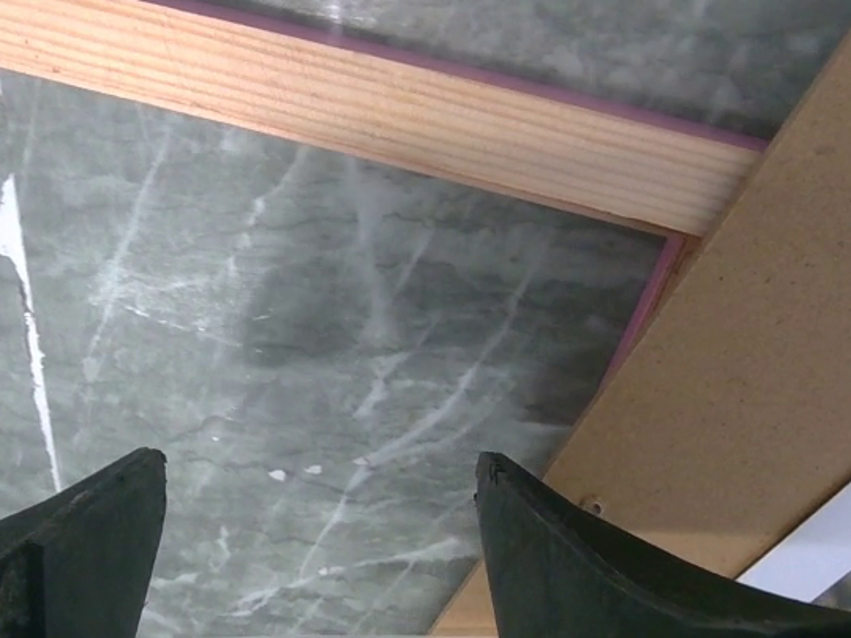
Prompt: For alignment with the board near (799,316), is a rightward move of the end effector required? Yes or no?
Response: Yes.

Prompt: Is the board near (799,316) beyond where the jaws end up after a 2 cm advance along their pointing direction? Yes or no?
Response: No.

